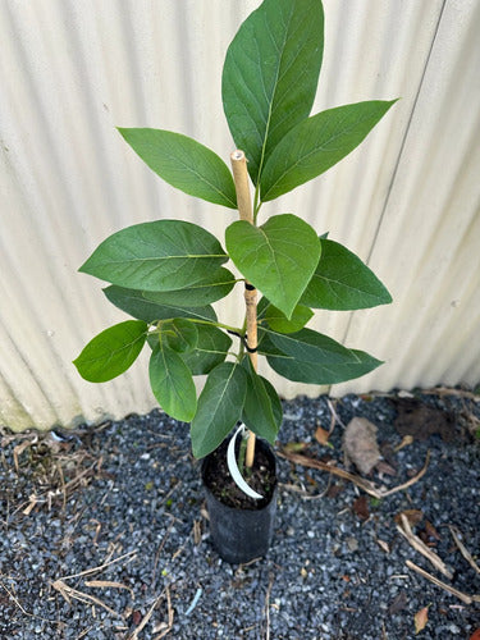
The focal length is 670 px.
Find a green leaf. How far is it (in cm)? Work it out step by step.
Position in the image: (156, 256)
Edges: (82, 265), (223, 251)
Size in the image = √((223 − 82)² + (265 − 251)²) = 142 px
Physical size ≈ 15.8 cm
Distance = focal length × physical size / size in the image = 670 × 15.8 / 142 = 74.5 cm
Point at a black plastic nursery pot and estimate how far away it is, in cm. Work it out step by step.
Position in the image: (241, 510)
Edges: (227, 440), (241, 562)
Size in the image = √((241 − 227)² + (562 − 440)²) = 123 px
Physical size ≈ 20.9 cm
Distance = focal length × physical size / size in the image = 670 × 20.9 / 123 = 113.8 cm
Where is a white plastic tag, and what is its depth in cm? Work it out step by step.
Position in the image: (236, 469)
Edges: (231, 439), (250, 497)
Size in the image = √((250 − 231)² + (497 − 439)²) = 61 px
Physical size ≈ 9.2 cm
Distance = focal length × physical size / size in the image = 670 × 9.2 / 61 = 101.0 cm
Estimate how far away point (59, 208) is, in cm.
100.8
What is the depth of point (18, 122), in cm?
91.0
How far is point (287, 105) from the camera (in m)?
0.724
